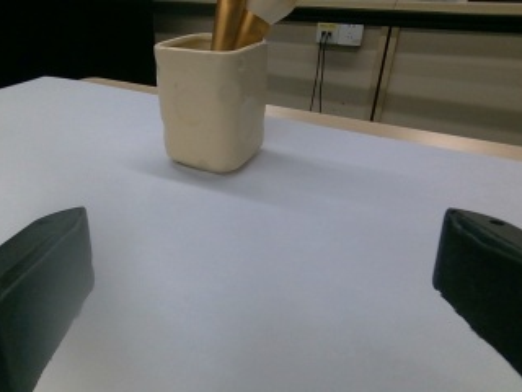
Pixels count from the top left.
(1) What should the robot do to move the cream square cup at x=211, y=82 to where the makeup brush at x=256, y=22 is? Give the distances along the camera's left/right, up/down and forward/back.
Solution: right 0.037 meters; up 0.057 meters; forward 0.019 meters
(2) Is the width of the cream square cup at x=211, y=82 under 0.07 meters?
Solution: no
